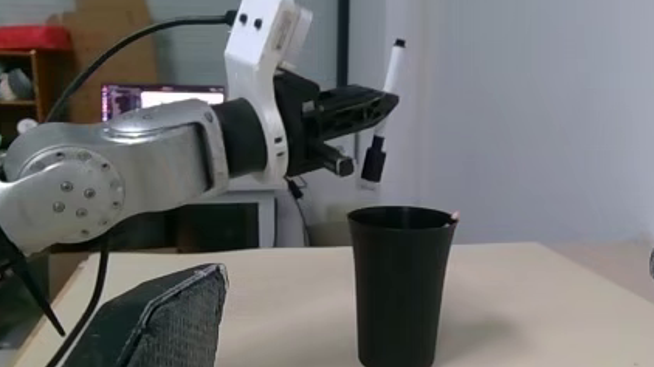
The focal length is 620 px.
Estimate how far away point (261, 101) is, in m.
0.362
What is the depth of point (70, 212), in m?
0.315
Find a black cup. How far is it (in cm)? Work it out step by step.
Location: (397, 342)
Edge pixels: (357, 291), (442, 291)
Size in the image = 442 - 357 = 85 px
Actual size: about 6.5 cm
Distance from the camera = focal length * actual size / size in the image = 620 * 6.5 / 85 = 47.4 cm
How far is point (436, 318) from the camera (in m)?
0.463
